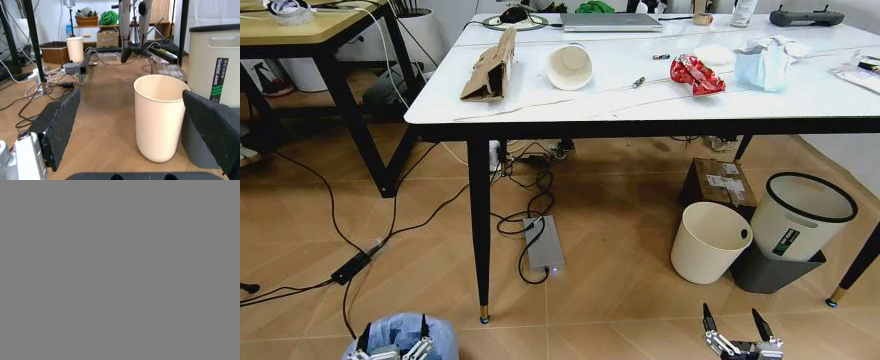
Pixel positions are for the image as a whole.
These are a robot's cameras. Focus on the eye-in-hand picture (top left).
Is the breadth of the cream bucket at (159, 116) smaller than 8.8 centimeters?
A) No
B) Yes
A) No
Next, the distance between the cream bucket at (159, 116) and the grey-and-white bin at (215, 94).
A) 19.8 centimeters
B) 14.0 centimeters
A) 19.8 centimeters
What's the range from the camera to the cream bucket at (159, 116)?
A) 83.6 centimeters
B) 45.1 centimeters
B) 45.1 centimeters
